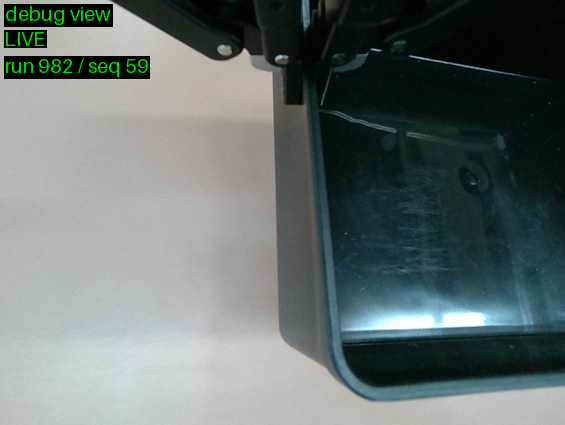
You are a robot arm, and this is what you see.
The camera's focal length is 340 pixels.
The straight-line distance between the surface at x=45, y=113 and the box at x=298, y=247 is 0.449 m.
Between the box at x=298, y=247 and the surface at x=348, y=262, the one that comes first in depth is the box at x=298, y=247.
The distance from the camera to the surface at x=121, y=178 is 0.416 m.
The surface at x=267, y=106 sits 0.477 m from the camera.
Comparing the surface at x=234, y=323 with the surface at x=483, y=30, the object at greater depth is the surface at x=234, y=323.
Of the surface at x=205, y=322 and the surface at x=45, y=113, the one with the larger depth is the surface at x=45, y=113.
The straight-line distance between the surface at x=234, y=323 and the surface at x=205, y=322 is 0.032 m.
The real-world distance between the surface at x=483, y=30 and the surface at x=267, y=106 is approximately 0.293 m.
